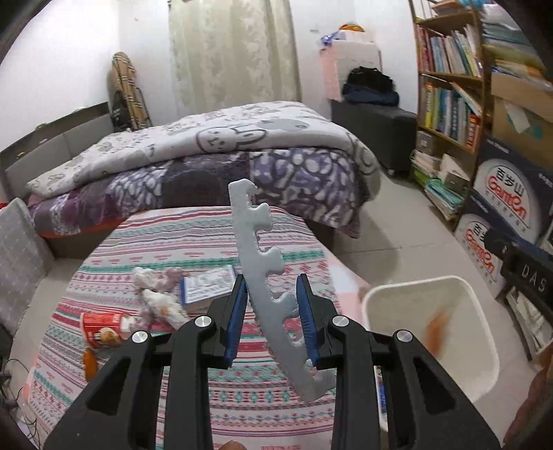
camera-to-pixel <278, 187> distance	0.52 metres
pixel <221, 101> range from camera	2.13 metres
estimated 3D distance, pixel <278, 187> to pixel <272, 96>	2.11 metres
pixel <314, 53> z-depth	1.73 metres
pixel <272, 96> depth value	2.09 metres
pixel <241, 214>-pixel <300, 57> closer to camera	Pixel <241, 214>
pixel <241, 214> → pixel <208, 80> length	2.61 metres
